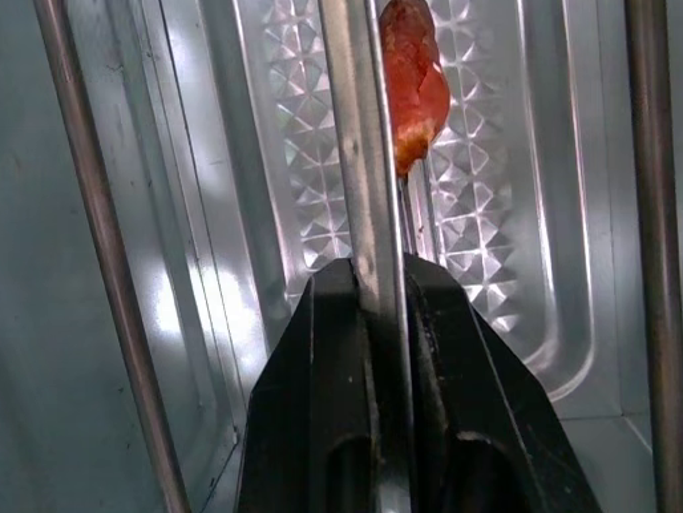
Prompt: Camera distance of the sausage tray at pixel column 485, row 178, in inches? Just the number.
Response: 9.6

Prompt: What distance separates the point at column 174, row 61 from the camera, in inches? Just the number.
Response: 9.6

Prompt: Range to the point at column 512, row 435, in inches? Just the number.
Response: 2.4

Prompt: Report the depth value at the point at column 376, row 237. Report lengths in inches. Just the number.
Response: 2.8

